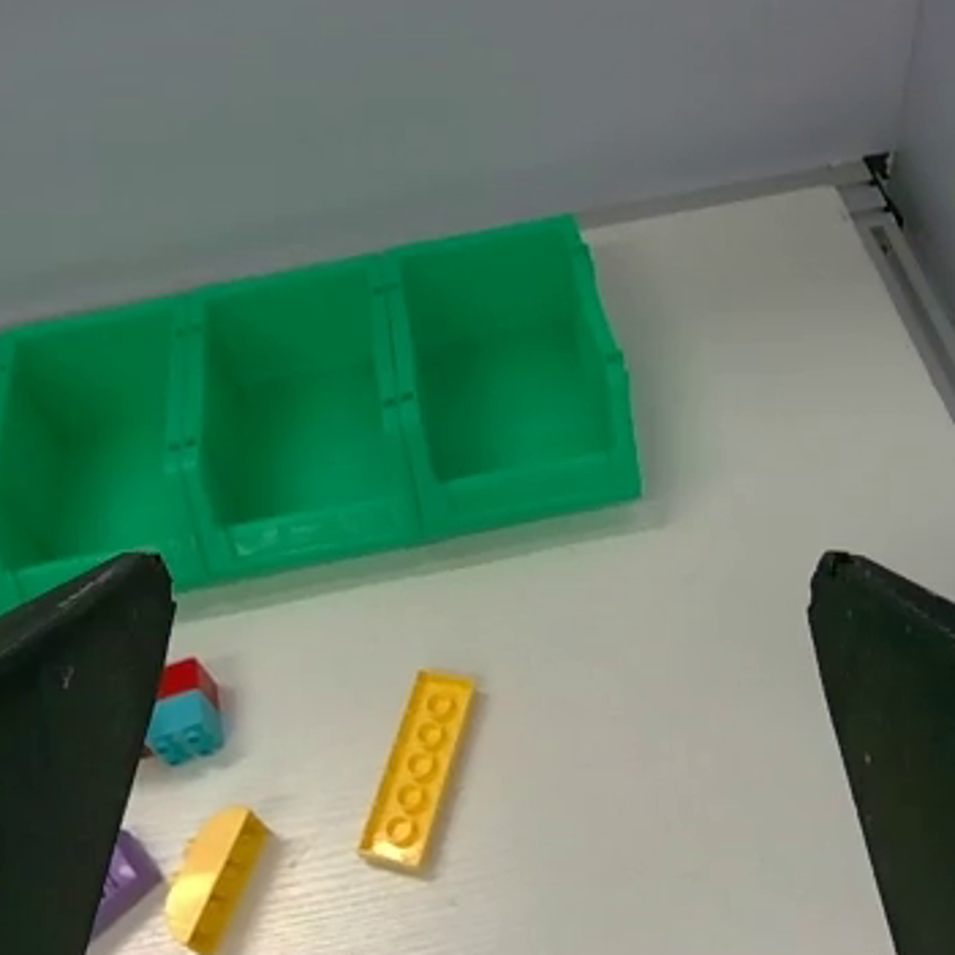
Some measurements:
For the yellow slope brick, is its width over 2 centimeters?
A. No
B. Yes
B
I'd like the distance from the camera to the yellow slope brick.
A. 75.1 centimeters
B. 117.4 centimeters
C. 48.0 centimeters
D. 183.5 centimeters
C
